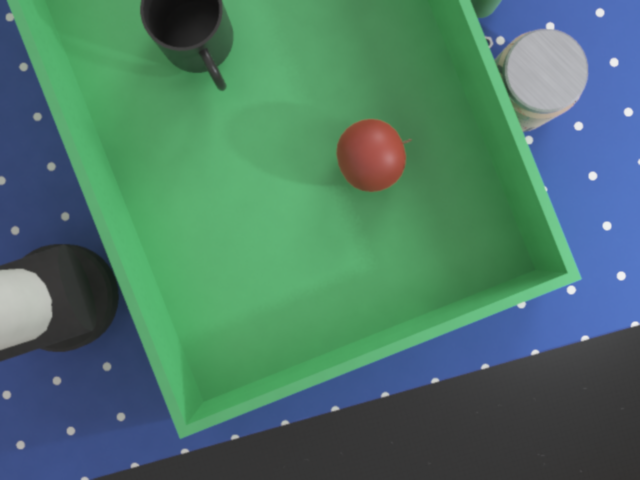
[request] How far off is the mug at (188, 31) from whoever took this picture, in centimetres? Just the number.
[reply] 88.8
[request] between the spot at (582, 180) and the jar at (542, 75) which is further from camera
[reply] spot at (582, 180)
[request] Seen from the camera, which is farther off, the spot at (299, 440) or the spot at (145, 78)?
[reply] spot at (299, 440)
